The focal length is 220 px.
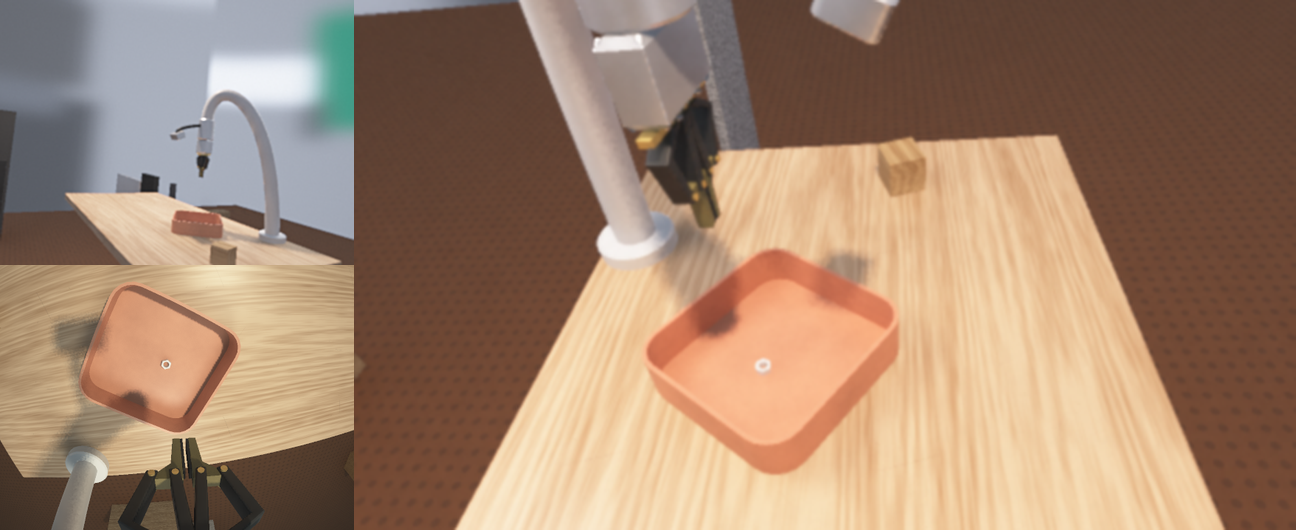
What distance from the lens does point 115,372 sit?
33.0cm

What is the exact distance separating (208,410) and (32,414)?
32.8cm

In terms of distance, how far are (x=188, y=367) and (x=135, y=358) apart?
8.1 cm

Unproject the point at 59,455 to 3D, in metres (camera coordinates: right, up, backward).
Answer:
(-0.243, -0.120, -0.405)

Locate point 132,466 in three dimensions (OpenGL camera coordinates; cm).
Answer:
(-8.9, -14.0, -42.5)

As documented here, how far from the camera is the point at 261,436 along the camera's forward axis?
40.9cm

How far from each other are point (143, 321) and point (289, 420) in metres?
0.32

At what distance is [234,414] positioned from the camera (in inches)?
14.98

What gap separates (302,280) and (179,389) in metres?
0.27

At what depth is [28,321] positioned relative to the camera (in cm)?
28.3

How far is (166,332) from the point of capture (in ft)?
1.01

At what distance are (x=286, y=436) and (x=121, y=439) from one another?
32.8cm

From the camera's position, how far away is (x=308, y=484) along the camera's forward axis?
6.494ft

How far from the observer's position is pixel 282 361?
1.117ft

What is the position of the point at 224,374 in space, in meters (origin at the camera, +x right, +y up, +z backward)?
(0.065, 0.032, -0.299)

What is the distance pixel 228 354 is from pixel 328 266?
24.2 centimetres

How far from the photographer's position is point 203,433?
0.40 m

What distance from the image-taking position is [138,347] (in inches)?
12.39
